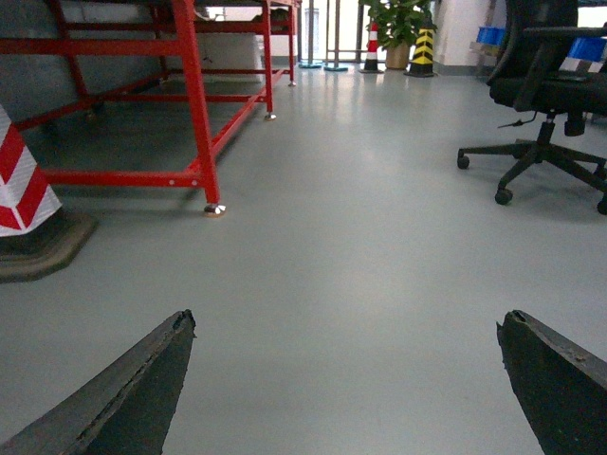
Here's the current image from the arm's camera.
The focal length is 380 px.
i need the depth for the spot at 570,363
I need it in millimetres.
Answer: about 75 mm
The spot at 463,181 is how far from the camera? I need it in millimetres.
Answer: about 1675 mm
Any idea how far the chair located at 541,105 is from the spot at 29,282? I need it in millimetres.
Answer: about 1722 mm
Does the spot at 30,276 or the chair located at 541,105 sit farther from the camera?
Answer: the chair located at 541,105
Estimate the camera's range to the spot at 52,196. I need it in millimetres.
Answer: about 1176 mm
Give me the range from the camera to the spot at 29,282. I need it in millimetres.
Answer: about 1035 mm
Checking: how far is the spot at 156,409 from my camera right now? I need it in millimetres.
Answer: about 84 mm
